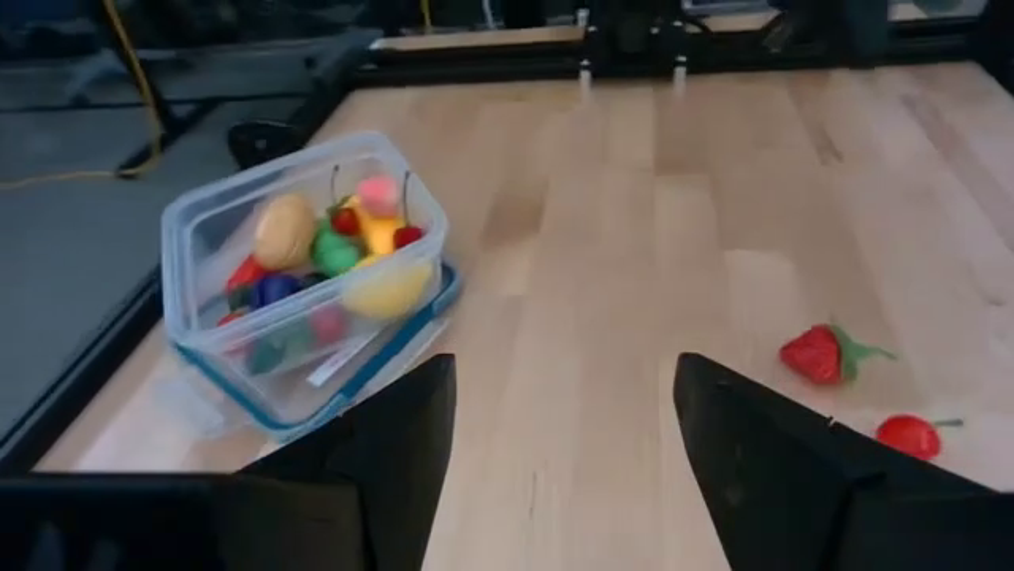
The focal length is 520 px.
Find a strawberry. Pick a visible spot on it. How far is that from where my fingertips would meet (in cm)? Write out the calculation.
Where the fingertips would meet: pixel (559, 380), depth ≈ 11.0 cm
Strawberry: pixel (821, 354), depth ≈ 28.1 cm
Ahead = object depth − fingertip depth = 28.1 − 11.0 = 17.1 cm
Right of the fingertips ≈ 16.1 cm
Down from the fingertips ≈ 1.6 cm
Straight-line distance = √(ahead² + right² + down²) = √(17.1² + 16.1² + 1.6²) = 23.5 cm
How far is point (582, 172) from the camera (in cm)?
47.1
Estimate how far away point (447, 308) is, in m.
0.367
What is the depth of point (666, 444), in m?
0.276
